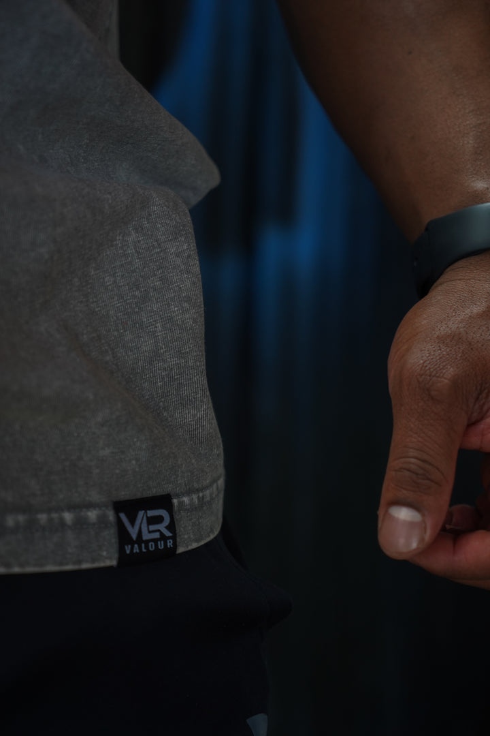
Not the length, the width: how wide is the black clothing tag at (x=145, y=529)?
2.3 centimetres
